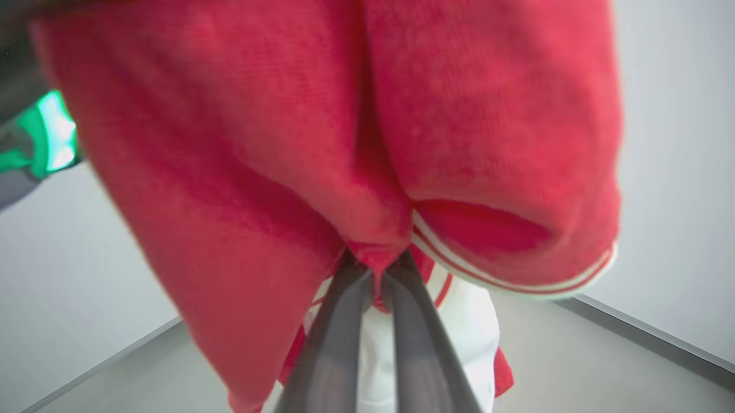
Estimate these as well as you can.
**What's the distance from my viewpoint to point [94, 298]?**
The depth at point [94, 298] is 0.474 m.

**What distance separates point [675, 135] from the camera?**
Point [675, 135] sits 0.384 m from the camera.

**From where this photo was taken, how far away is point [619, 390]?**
Measured from the camera, point [619, 390] is 0.486 m away.

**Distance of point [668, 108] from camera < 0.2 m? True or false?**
False

